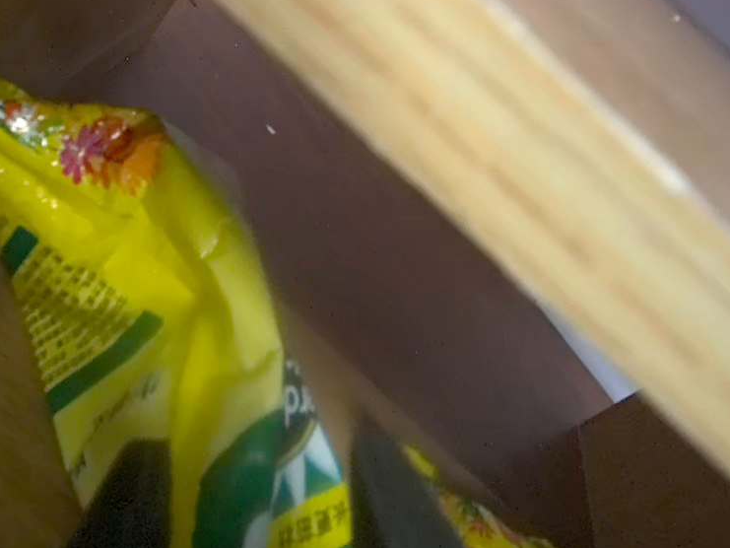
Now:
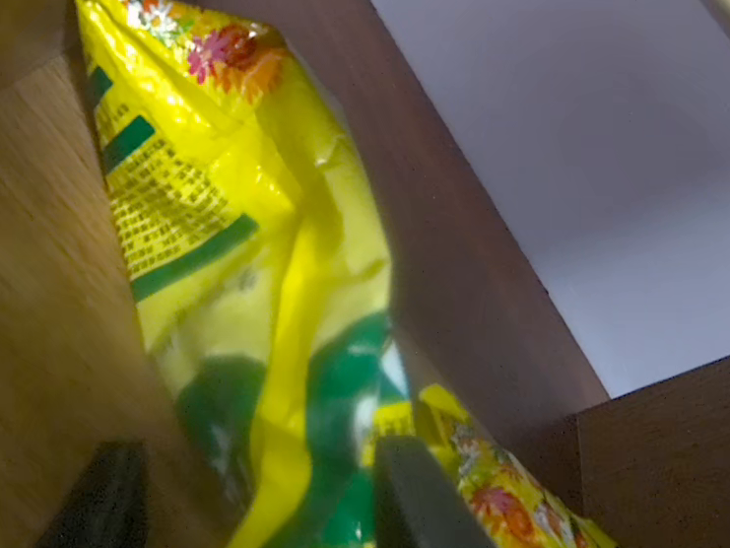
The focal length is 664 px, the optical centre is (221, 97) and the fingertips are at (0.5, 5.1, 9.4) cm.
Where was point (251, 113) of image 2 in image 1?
[137, 205]
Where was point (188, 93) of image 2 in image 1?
[65, 195]
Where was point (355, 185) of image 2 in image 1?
[242, 272]
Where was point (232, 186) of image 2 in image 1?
[129, 284]
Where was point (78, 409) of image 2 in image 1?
out of view
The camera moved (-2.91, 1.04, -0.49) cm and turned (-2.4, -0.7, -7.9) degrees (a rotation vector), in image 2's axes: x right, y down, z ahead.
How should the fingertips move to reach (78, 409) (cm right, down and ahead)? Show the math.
Match in image 1: out of view, so can't triangulate
Depth ≈ 16.2 cm
Right of the camera ≈ -3.5 cm
Down from the camera ≈ 7.1 cm
Offset = (right, down, depth) − fingertips = (-3.5, 7.1, 16.2) − (0.5, 5.1, 9.4) = (-4.0, 2.0, 6.8) cm
Between the fingers? no
